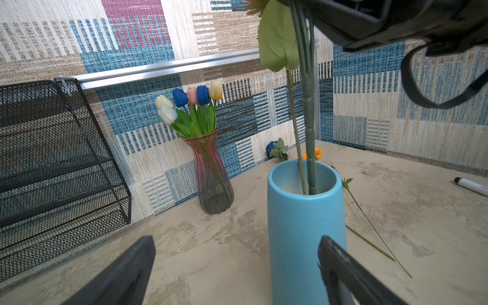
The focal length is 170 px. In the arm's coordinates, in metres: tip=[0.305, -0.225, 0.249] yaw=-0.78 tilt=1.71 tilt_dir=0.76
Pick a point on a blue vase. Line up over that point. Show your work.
Blue vase: at (304, 218)
Where the gripper would land: below the picture
Error right in the picture ≈ 0.055 m
Error up in the picture ≈ 0.052 m
Picture right, in the arm's axes = (cos(yaw), sin(yaw)) = (cos(-0.78), sin(-0.78)) = (0.711, -0.703)
Picture up, in the arm's axes = (-sin(yaw), cos(yaw)) = (0.703, 0.711)
Move = error right · picture right + error up · picture up = 0.055 · (0.711, -0.703) + 0.052 · (0.703, 0.711) = (0.076, -0.002) m
Goal = tip + move = (0.305, -0.225) + (0.076, -0.002) = (0.381, -0.227) m
Distance to move = √(0.076² + (-0.002)²) = 0.076 m
Already lined up (within 0.02 m)? 0.076 ≥ 0.02, so no
